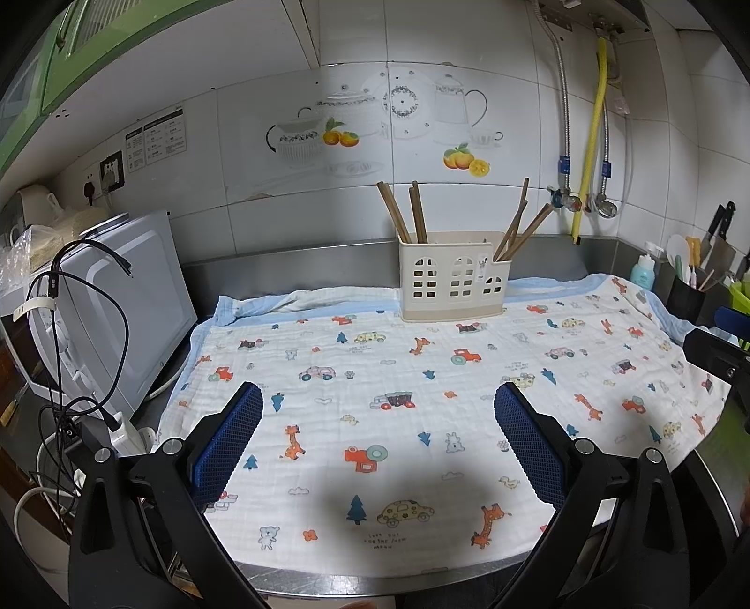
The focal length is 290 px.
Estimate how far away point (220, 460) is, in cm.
7.0
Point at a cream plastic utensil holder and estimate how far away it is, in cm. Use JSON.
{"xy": [451, 280], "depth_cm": 46.1}
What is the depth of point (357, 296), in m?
0.558
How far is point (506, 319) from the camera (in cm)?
48.9
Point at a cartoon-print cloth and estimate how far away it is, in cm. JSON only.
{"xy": [378, 462], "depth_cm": 26.9}
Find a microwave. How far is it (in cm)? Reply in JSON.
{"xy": [154, 301], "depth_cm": 37.6}
